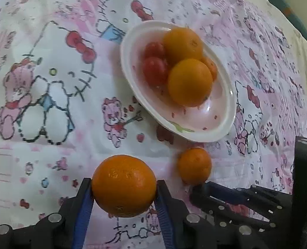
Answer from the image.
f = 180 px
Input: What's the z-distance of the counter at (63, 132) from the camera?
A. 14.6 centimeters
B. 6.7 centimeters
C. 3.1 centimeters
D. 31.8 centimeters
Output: A
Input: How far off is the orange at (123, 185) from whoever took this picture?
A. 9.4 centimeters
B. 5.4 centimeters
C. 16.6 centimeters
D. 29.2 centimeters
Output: A
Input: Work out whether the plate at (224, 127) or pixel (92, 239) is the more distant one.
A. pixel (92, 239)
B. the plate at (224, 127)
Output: B
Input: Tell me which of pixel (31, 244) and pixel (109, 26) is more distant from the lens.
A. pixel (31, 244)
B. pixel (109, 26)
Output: B
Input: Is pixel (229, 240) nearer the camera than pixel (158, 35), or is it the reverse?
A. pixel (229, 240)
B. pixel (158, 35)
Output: A
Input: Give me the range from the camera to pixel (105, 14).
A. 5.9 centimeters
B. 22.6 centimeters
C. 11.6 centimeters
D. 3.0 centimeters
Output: B
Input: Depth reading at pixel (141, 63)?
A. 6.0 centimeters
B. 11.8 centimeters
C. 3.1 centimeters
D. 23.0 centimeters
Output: D
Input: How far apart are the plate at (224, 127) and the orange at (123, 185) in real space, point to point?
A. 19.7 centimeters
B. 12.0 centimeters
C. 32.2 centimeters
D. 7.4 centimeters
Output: A
